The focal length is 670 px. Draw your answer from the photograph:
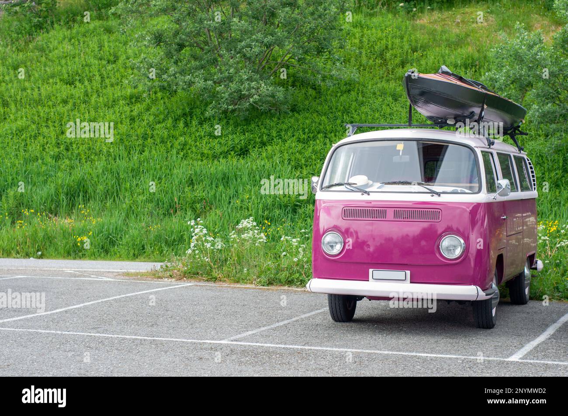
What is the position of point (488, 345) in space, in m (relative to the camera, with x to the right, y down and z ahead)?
(2.17, 1.46, 7.09)

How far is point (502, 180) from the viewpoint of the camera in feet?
26.2

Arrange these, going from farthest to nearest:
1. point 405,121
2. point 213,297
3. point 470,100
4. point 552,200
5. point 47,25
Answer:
point 47,25 → point 405,121 → point 552,200 → point 213,297 → point 470,100

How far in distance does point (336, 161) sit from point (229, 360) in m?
2.98

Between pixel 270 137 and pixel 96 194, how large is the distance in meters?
6.50

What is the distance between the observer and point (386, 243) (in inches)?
288

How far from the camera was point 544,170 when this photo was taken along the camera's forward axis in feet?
64.2

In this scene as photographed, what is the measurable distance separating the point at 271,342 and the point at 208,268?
17.2 feet

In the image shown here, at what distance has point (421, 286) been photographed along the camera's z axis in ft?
23.6

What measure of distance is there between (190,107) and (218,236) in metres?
13.1

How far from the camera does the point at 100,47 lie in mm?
32688

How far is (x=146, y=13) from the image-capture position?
2448cm

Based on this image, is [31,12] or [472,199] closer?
[472,199]

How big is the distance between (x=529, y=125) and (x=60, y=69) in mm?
20445

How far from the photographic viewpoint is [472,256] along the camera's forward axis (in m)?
7.15

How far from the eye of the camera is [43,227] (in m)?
16.7

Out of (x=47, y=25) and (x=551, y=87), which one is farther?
(x=47, y=25)

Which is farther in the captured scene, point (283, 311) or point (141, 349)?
point (283, 311)

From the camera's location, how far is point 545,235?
40.0 feet

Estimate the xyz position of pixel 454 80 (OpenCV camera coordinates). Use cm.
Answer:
(226, -169, 882)

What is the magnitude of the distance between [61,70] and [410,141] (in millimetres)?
25881

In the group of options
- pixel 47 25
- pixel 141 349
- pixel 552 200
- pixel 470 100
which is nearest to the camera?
pixel 141 349

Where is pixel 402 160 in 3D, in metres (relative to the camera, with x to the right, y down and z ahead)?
(1.40, -0.56, 7.92)
